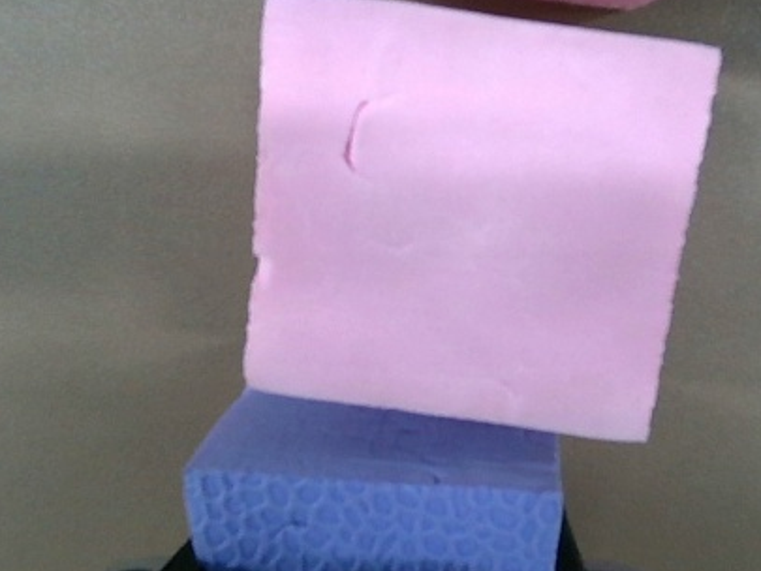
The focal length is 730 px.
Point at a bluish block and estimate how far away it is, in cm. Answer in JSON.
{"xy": [372, 541], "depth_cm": 11.2}
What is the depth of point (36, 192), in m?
0.162
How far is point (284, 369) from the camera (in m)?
0.107
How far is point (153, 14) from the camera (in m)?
0.152
